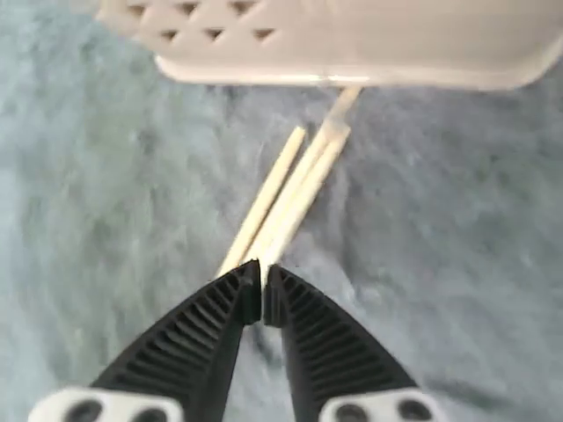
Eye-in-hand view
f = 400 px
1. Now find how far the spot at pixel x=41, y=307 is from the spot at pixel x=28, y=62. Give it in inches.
4.6 in
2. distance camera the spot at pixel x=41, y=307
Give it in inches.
7.5 in
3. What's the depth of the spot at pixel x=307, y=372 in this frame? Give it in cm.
8.8 cm
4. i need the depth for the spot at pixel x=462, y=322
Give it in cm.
13.7 cm
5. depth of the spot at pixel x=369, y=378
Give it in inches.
3.4 in
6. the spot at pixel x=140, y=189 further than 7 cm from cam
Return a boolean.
true
